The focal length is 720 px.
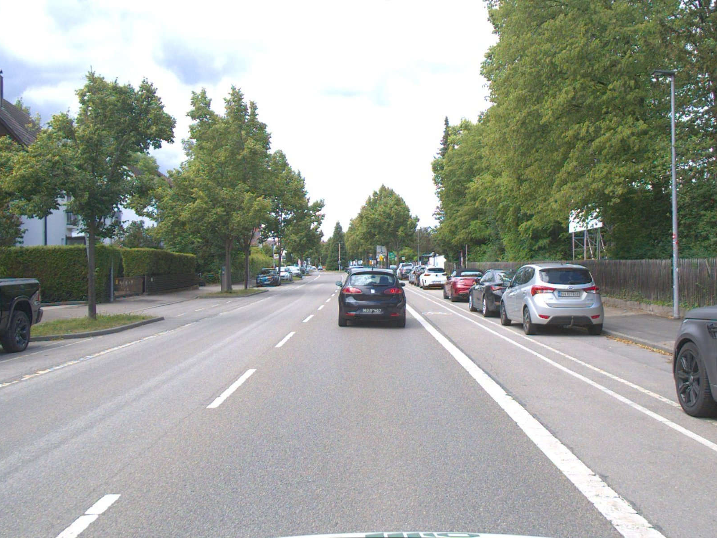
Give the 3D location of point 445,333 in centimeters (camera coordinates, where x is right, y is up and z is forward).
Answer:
(199, -141, 1648)

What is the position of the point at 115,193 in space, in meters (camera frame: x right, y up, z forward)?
(-6.92, 2.07, 20.91)

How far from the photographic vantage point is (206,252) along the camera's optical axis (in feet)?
222

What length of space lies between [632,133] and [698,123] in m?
2.11

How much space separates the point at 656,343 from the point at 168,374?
915 cm

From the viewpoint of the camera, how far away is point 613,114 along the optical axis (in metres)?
21.1

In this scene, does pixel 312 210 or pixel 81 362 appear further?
pixel 312 210

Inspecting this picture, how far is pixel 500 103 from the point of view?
85.3ft

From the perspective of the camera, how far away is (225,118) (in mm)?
40432

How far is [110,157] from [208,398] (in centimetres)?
1434

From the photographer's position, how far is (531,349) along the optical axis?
44.4ft

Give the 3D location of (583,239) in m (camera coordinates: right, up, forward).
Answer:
(11.87, 1.48, 37.77)

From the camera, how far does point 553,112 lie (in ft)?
71.1

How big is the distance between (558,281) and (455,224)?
4418 cm

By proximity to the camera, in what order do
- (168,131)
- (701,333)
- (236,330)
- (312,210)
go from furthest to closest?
(312,210) → (168,131) → (236,330) → (701,333)

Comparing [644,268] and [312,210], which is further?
[312,210]

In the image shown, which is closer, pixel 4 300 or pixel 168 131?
pixel 4 300

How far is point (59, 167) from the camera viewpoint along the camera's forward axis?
1883 centimetres

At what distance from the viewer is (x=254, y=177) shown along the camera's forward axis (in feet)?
134

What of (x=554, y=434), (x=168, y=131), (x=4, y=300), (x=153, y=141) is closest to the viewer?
(x=554, y=434)

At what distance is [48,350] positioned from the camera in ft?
50.4

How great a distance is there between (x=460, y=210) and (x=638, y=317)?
4215 cm

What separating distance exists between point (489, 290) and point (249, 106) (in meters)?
23.3
